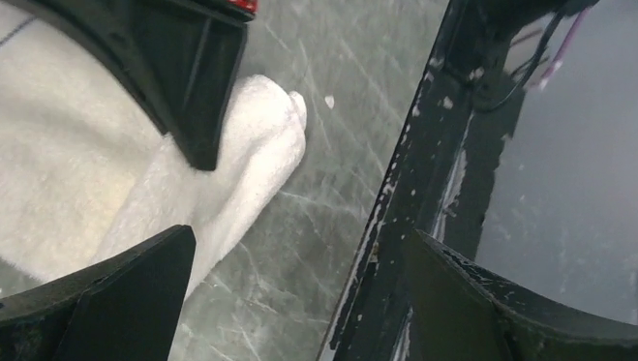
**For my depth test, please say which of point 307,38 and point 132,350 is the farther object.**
Point 307,38 is the farther one.

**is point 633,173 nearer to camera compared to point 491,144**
No.

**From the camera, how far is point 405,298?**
Roughly 347 mm.

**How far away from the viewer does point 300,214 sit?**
Estimated at 320 mm.

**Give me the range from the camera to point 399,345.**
Roughly 335 mm from the viewpoint.

